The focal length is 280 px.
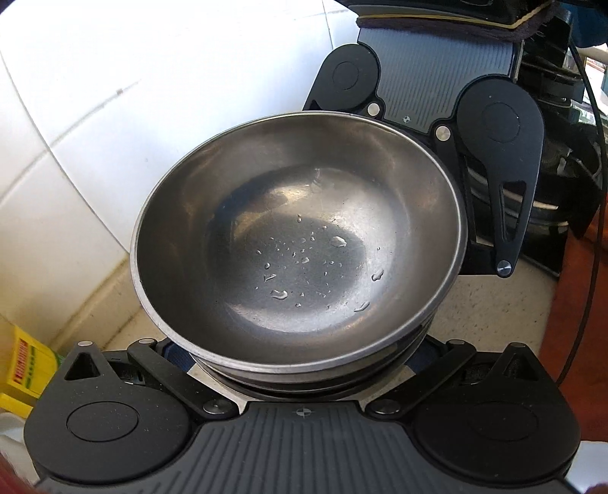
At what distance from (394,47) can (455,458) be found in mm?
120

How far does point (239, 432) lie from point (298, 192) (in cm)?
10.1

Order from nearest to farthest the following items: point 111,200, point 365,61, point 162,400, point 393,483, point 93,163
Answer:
point 393,483, point 162,400, point 365,61, point 93,163, point 111,200

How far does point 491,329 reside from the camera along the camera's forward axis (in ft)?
0.480

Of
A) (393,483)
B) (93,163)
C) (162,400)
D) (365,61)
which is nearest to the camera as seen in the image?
(393,483)

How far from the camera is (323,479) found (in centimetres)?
4.1

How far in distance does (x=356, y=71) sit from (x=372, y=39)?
1.5 cm

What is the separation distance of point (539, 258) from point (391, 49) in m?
0.184

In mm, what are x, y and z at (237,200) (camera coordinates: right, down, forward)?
(-30, -26, 126)

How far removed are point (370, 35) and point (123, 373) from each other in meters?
0.149

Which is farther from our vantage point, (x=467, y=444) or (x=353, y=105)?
(x=353, y=105)

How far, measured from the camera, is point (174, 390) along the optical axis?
0.212ft

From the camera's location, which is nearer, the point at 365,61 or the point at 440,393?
the point at 440,393

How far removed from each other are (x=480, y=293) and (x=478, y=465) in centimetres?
15.4

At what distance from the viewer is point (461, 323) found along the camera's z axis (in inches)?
6.10

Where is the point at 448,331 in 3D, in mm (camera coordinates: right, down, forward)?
(89, 46, 154)

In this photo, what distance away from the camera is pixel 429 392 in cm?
6.3

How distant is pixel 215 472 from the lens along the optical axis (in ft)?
0.132

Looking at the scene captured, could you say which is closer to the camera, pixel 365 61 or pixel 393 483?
pixel 393 483

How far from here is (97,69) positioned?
0.145m

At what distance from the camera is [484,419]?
0.159 feet

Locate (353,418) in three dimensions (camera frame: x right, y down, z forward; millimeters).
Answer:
(12, 37, 57)

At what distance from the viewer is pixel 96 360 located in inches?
2.73
